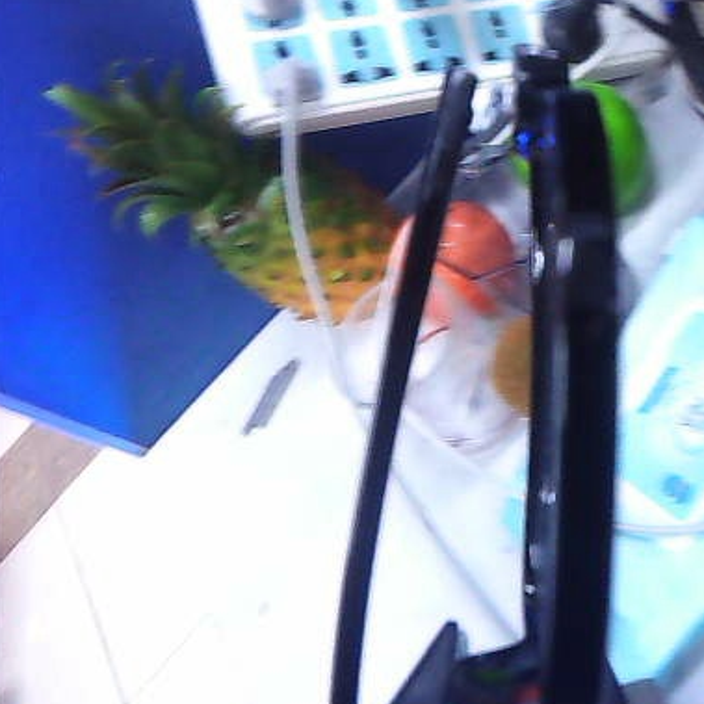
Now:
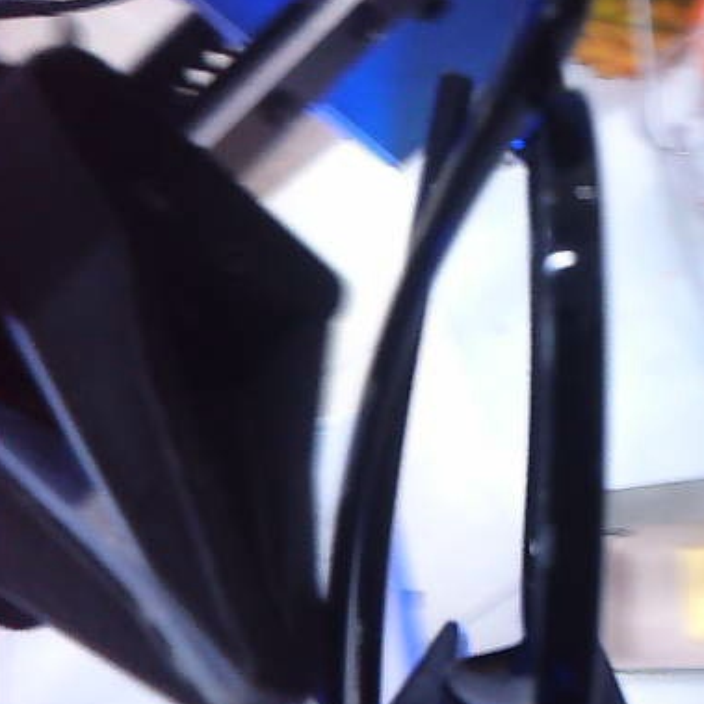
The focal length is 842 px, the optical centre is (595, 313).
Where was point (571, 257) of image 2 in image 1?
moved
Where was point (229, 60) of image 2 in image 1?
moved
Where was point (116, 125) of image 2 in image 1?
moved
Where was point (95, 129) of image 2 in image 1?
moved
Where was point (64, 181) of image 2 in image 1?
out of view
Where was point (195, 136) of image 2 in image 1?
out of view
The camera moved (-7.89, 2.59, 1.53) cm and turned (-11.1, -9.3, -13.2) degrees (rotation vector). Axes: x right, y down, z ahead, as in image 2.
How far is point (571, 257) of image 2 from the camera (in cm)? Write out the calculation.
In image 1: it moved, so can't triangulate
Depth by eye ≈ 7.0 cm
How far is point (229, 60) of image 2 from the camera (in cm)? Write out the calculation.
In image 1: it moved, so can't triangulate
Depth by eye ≈ 14.0 cm
